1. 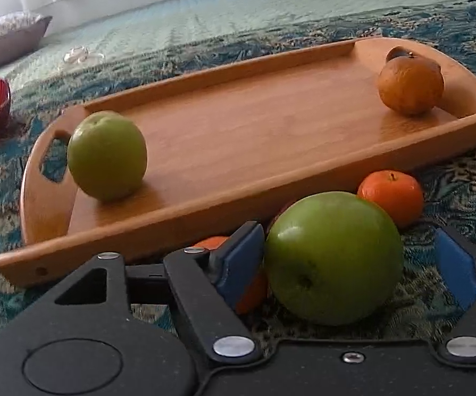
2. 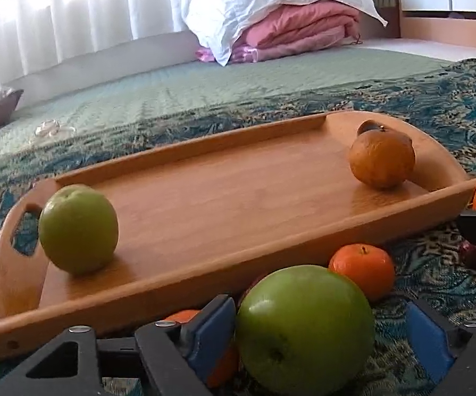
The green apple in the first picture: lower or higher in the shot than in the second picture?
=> Higher.
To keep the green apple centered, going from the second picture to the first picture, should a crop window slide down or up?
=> Up.
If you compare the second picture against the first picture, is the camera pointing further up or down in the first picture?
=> Down.
